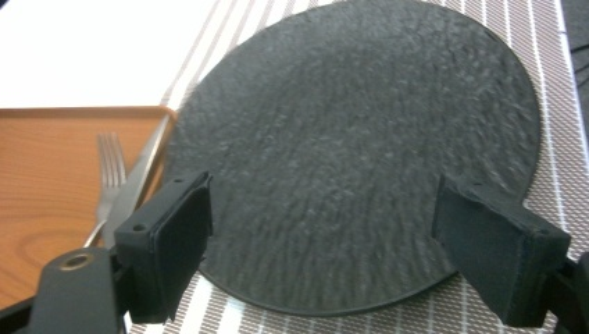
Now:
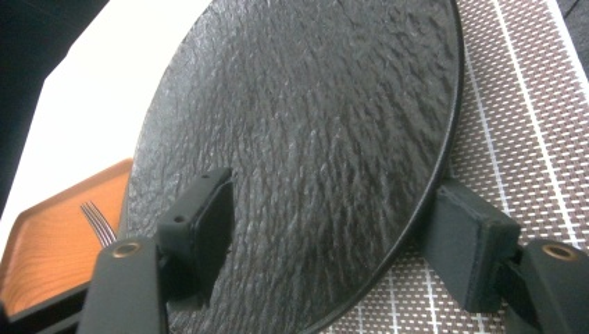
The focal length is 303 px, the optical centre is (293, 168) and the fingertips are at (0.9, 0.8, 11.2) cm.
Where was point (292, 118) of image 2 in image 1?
[368, 137]
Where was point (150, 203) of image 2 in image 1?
[191, 159]
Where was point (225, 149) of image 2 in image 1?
[289, 138]
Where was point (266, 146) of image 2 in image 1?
[336, 150]
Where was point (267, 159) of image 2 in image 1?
[336, 161]
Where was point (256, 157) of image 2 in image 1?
[324, 156]
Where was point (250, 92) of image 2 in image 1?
[327, 100]
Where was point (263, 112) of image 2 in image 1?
[338, 121]
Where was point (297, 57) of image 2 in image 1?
[384, 90]
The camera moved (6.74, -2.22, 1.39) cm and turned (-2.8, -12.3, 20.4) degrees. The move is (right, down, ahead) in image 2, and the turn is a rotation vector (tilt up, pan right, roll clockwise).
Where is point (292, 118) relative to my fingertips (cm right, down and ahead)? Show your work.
Match in image 1: (368, 137)
Lens distortion: small
Without the rotation = (368, 137) rotated by (2.8, 12.3, -20.4) degrees = (421, 81)
Disparity in x = 421 - 292 = 129 px
Pixels from centre = 421 - 293 = 128 px
Depth = (focal length × move right - pixels from centre × move ahead) / disparity = (303 × 6.74 - 128 × 1.39) / 129 = (2042.22 - 177.92) / 129 = 1864.3 / 129 = 14.5 cm
Right of the camera = (x - centre x) × depth / focal length = (292 - 293) × 14.5 / 303 = 0.0 cm
Down from the camera = (y - centre y) × depth / focal length = (118 - 168) × 14.5 / 303 = -2.4 cm
From the fingertips = (right, down, depth) - fingertips = (0.0, -2.4, 14.5) - (0.9, 0.8, 11.2) = (-0.9, -3.2, 3.3) cm
Would the fingertips close on that exact spot? no
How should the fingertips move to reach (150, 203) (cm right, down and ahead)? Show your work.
Match in image 1: (191, 159)
Lens distortion: small
Without the rotation = (191, 159) rotated by (2.8, 12.3, -20.4) degrees = (259, 168)
Disparity in x = 259 - 150 = 109 px
Pixels from centre = 259 - 293 = -34 px
Depth = (focal length × move right - pixels from centre × move ahead) / disparity = (303 × 6.74 - (-34) × 1.39) / 109 = (2042.22 - (-47.26)) / 109 = 2089.48 / 109 = 19.2 cm
Right of the camera = (x - centre x) × depth / focal length = (150 - 293) × 19.2 / 303 = -9.1 cm
Down from the camera = (y - centre y) × depth / focal length = (203 - 168) × 19.2 / 303 = 2.2 cm
From the fingertips = (right, down, depth) - fingertips = (-9.1, 2.2, 19.2) - (0.9, 0.8, 11.2) = (-10.0, 1.4, 8.0) cm
Would the fingertips close on that exact spot? no
